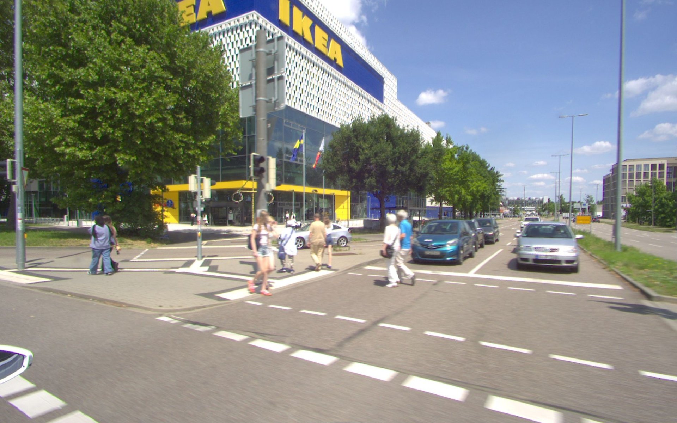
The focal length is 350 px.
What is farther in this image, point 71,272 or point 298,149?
point 298,149

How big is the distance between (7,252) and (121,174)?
8.65m

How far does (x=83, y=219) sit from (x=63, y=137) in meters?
36.4

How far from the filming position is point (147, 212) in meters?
21.9

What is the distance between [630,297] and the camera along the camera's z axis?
681cm

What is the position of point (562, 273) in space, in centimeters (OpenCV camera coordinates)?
(638, 151, 988)

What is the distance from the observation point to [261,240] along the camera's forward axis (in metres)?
7.29

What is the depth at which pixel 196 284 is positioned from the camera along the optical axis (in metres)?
8.28

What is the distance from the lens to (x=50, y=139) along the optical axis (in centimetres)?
1797

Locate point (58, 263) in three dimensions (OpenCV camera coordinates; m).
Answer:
(-9.34, 1.46, 11.52)

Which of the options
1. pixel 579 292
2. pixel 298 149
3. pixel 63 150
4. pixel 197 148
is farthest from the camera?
pixel 298 149

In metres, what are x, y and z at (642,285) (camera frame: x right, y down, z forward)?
(6.59, 1.41, 7.51)

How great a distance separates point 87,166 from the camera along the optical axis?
20459 mm

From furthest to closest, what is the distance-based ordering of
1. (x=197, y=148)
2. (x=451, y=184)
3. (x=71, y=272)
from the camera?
1. (x=451, y=184)
2. (x=197, y=148)
3. (x=71, y=272)

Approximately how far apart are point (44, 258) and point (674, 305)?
17874 millimetres

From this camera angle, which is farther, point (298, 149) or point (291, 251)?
point (298, 149)

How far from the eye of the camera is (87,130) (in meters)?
19.0

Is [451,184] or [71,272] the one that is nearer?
[71,272]

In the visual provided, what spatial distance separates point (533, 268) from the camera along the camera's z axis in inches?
424

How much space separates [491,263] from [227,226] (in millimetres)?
33105

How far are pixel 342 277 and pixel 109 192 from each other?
57.2 ft

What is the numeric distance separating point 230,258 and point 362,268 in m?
5.80

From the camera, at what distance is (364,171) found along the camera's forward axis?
96.8ft
